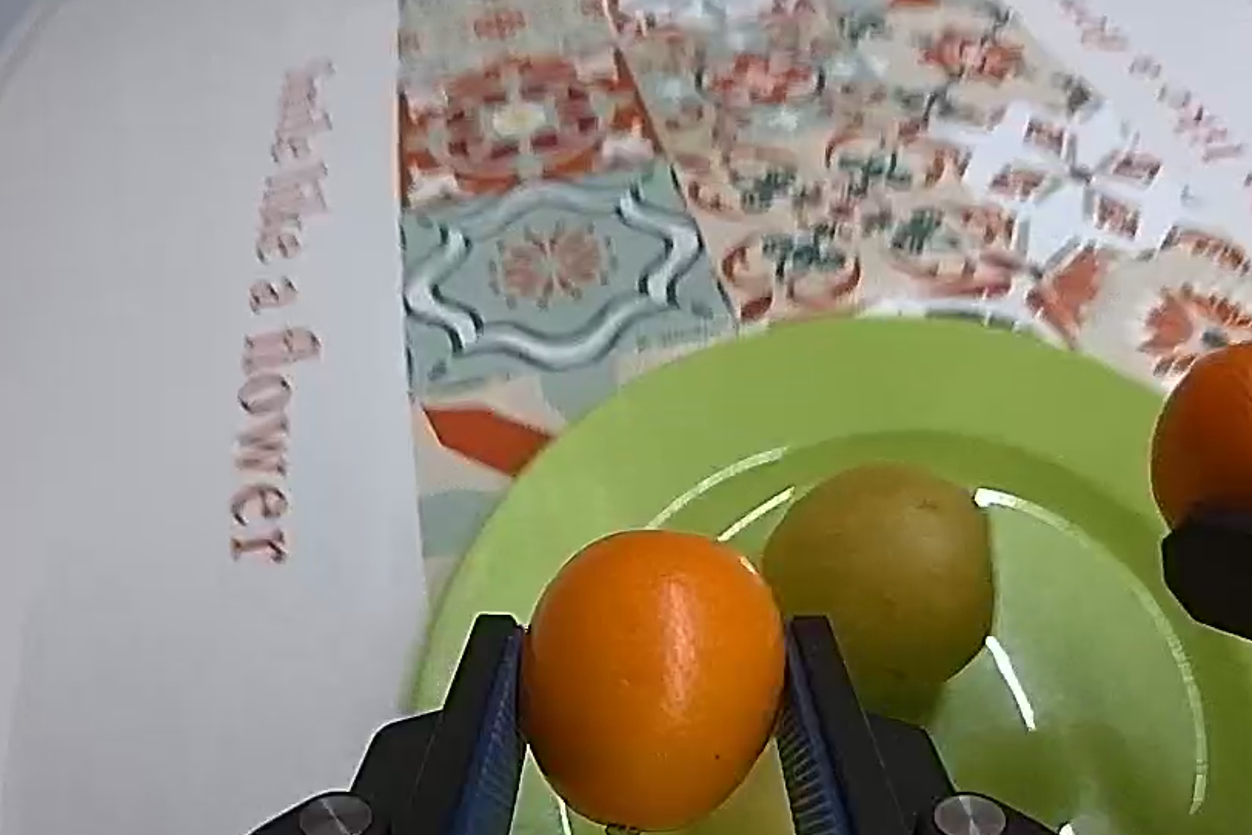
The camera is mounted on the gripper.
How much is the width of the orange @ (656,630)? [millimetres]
Approximately 28 mm.

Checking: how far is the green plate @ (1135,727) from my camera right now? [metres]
Approximately 0.186 m.

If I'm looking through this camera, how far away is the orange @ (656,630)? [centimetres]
Approximately 9.6 cm.

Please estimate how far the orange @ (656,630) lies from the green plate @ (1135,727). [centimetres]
Approximately 15.0 cm.

